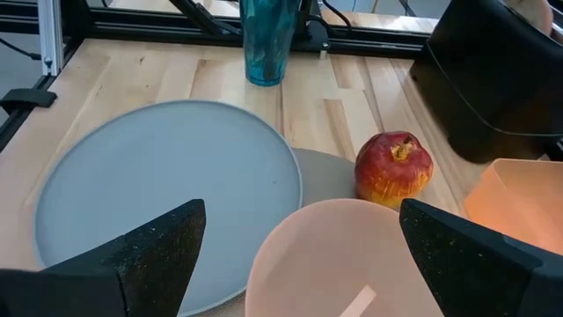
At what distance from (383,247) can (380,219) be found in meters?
0.03

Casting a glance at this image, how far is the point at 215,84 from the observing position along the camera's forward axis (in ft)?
1.45

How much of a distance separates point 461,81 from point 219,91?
1.126 feet

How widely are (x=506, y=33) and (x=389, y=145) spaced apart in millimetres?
203

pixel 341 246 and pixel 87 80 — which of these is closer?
pixel 341 246

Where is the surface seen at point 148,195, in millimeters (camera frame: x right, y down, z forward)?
(-140, 38, 304)

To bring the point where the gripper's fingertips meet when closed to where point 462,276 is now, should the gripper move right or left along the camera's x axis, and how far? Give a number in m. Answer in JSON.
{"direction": "right", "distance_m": 0.039}

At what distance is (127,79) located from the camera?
429 millimetres

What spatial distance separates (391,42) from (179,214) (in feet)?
1.90

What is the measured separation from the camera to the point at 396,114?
1.444ft

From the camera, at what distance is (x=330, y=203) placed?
10.02 inches

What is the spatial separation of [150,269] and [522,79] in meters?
0.40

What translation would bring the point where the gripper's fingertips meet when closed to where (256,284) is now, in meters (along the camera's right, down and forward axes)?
(-0.027, 0.070, 0.094)

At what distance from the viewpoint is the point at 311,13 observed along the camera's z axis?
1.694ft

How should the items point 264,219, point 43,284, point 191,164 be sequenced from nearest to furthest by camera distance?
point 43,284 → point 264,219 → point 191,164

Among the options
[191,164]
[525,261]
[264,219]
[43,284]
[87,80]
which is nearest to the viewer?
[43,284]

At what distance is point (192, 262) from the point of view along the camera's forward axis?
93 mm

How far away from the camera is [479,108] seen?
1.182 ft

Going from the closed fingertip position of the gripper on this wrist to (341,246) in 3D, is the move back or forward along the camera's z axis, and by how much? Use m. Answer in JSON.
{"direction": "forward", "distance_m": 0.156}

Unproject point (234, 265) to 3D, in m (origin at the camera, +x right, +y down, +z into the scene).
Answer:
(-0.042, 0.097, 0.265)

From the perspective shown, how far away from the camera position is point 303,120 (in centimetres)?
41.0

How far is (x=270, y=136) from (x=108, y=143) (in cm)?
19.5

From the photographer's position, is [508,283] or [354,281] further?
[354,281]

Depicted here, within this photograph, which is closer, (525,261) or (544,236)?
(525,261)

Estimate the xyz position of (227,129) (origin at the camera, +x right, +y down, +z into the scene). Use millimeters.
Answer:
(-68, -41, 372)

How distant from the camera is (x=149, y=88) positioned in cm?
42.1

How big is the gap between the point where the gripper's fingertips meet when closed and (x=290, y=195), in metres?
0.21
